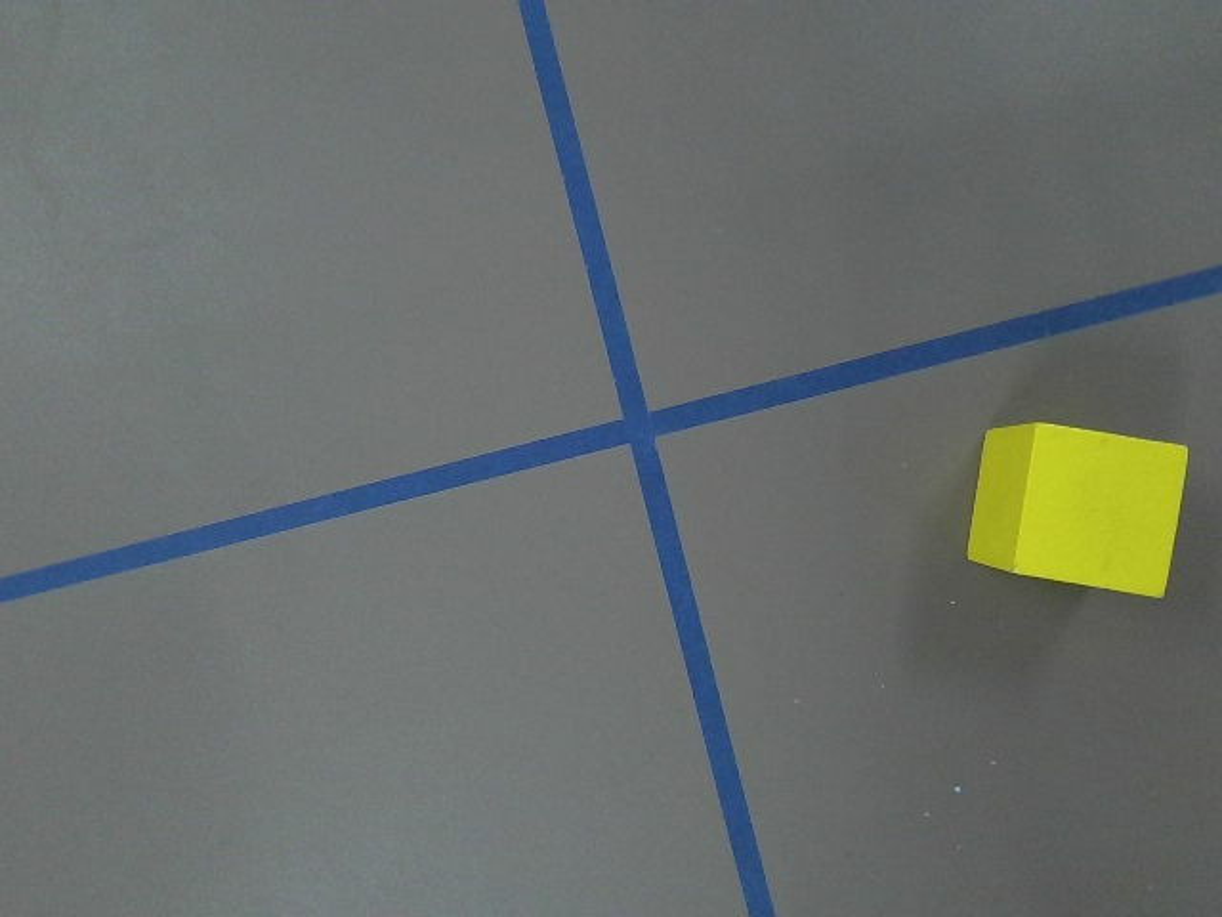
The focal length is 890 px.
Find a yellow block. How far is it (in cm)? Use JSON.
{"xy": [1075, 505], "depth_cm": 28.9}
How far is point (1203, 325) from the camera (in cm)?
33.4
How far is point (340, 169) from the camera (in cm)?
35.7
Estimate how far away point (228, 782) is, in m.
0.363
